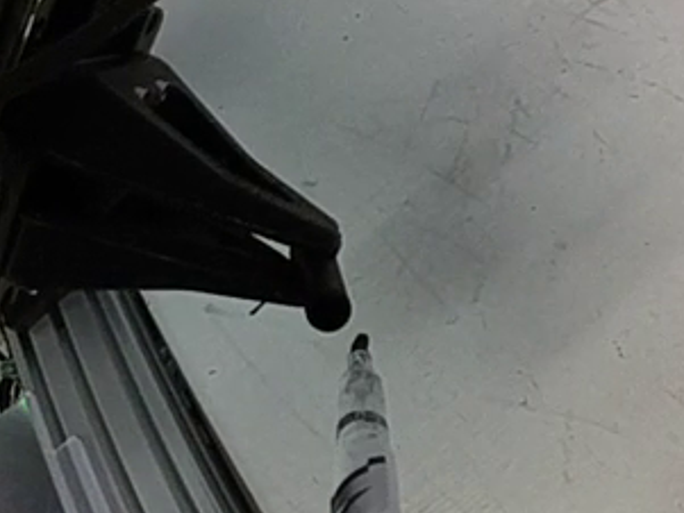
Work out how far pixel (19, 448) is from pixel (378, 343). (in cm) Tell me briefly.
Between pixel (19, 448) and pixel (378, 343), the distance is 24.4 cm.

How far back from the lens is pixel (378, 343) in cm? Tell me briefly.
Pixel (378, 343) sits 39.3 cm from the camera.

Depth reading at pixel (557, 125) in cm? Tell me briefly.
The scene depth at pixel (557, 125) is 39.9 cm.

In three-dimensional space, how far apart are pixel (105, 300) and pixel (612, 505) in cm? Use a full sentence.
The real-world distance between pixel (105, 300) and pixel (612, 505) is approximately 31.9 cm.

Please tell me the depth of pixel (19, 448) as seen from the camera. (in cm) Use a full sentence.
From the viewpoint of this photo, pixel (19, 448) is 45.7 cm away.

